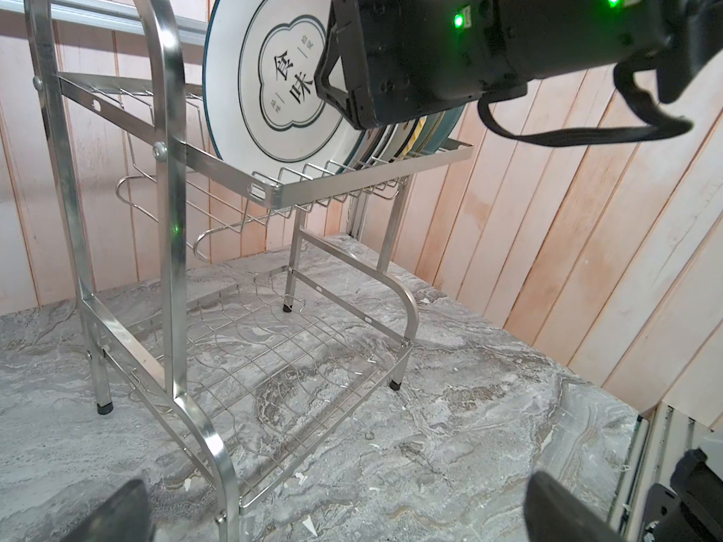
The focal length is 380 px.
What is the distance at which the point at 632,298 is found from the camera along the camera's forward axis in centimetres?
69.9

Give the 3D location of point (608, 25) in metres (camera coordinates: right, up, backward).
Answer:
(0.080, 0.075, -0.131)

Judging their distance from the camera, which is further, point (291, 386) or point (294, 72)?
point (291, 386)

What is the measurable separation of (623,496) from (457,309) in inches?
15.09

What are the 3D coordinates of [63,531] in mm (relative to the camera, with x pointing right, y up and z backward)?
(-266, -217, -313)

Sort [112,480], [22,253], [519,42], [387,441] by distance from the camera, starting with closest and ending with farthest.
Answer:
[519,42]
[112,480]
[387,441]
[22,253]

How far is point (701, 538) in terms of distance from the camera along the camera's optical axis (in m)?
0.383

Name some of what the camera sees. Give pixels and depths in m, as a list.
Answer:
- dish rack (166,108): 0.194 m

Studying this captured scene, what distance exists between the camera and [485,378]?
0.632 meters

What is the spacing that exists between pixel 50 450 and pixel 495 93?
1.632ft

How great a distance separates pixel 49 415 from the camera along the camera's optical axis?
0.398 metres

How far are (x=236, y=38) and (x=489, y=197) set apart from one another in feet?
2.025

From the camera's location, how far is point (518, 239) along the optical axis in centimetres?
80.2

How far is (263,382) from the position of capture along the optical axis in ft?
1.679

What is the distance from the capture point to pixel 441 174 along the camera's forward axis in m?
0.884

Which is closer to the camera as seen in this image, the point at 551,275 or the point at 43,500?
the point at 43,500

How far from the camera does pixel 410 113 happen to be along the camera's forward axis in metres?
0.204

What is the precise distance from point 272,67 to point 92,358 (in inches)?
13.12
